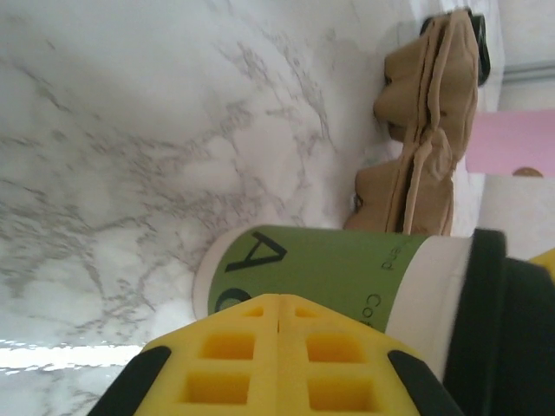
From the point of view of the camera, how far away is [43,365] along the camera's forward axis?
0.114 meters

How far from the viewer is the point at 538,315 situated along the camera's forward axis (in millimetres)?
85

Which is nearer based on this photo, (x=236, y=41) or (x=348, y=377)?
(x=348, y=377)

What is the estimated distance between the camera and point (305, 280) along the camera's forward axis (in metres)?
0.116

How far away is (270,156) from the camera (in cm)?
19.1

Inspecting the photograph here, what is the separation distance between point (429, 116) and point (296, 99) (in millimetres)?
106

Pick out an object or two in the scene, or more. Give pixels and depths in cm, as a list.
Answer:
- takeout coffee (321, 273): 11.5 cm
- marble table (130, 130): 12.9 cm
- brown cardboard carrier (425, 130): 24.5 cm

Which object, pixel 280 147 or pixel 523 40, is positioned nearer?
pixel 280 147

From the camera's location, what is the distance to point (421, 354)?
8.6cm

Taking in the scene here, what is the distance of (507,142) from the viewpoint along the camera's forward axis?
522 mm

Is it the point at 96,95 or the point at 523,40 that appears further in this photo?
the point at 523,40

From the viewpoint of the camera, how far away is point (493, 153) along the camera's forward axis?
0.537 m

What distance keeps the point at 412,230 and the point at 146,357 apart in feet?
0.875

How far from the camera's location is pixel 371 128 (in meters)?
0.284

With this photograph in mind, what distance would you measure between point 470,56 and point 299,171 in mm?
199

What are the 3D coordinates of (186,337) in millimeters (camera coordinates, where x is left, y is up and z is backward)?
(18, -26, -68)

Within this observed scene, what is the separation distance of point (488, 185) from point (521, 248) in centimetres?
15.3

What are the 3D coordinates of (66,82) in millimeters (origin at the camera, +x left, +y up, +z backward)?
(69, 41, -110)
